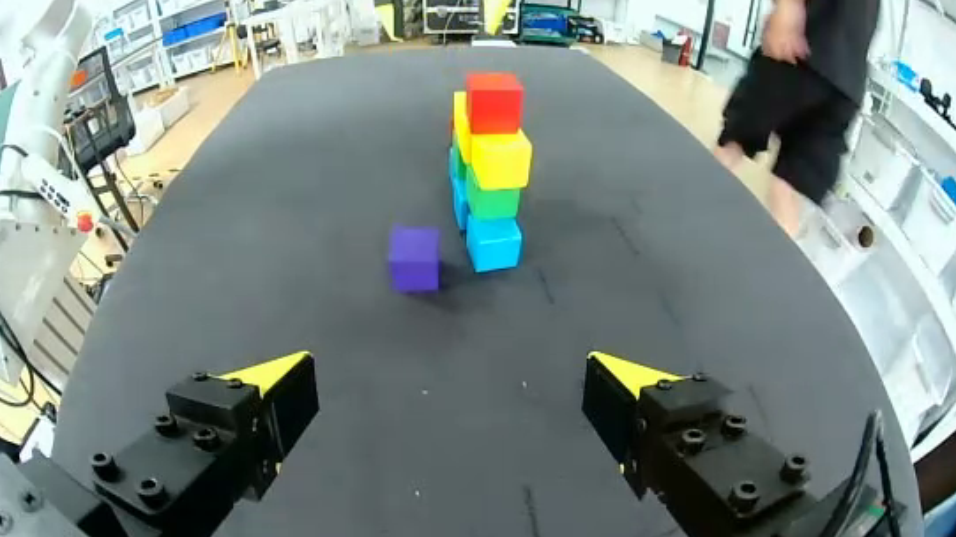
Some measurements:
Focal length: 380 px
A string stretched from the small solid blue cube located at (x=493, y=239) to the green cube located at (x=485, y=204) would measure 1 in.
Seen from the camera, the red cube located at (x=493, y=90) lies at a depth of 8 in.
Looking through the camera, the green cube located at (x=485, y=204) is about 9 in away.
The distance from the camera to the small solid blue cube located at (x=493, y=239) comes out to 10 in.
